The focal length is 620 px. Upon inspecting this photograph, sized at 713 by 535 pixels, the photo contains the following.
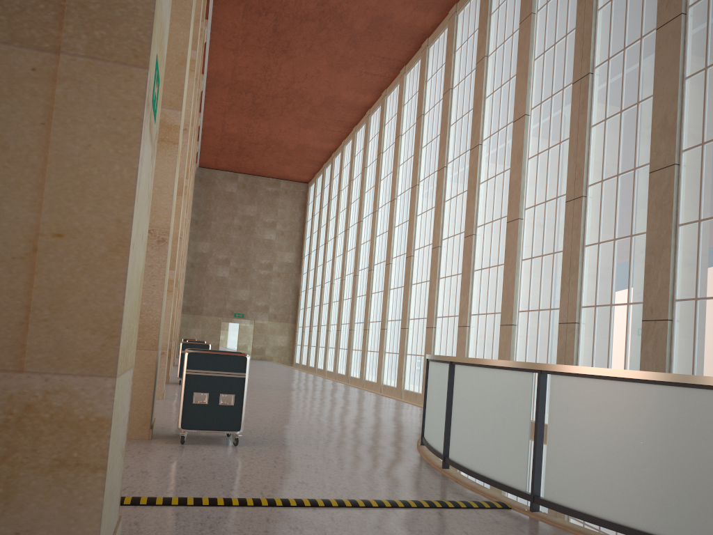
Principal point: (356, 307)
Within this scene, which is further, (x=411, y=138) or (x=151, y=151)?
(x=411, y=138)

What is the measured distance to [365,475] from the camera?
870cm

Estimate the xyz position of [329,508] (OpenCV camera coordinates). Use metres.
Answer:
(-0.29, 2.20, 6.75)

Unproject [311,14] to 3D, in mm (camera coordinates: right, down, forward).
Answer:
(-2124, -13879, 29137)

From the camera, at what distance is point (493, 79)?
2333 centimetres

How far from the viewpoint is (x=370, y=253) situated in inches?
1446

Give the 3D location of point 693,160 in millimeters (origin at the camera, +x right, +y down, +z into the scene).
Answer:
(7365, -3222, 13480)

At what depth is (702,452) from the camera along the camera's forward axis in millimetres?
5678

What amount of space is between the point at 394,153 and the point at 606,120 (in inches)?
723

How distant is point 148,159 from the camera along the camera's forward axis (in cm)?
479

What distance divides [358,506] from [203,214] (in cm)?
5314

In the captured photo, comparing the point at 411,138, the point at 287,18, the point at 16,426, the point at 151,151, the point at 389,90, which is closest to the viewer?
the point at 16,426

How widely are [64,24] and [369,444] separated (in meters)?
8.99

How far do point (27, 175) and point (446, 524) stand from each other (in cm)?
507

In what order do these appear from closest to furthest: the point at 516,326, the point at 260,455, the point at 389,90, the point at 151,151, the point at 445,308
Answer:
1. the point at 151,151
2. the point at 260,455
3. the point at 516,326
4. the point at 445,308
5. the point at 389,90

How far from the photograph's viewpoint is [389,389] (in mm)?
31166

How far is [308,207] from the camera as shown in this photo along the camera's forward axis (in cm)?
5878

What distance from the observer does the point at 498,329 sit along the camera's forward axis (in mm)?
21155

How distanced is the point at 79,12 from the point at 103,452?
286 cm

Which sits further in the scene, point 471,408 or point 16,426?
point 471,408

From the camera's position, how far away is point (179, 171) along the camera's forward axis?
16967 mm

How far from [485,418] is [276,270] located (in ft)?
168

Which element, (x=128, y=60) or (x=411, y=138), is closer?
(x=128, y=60)
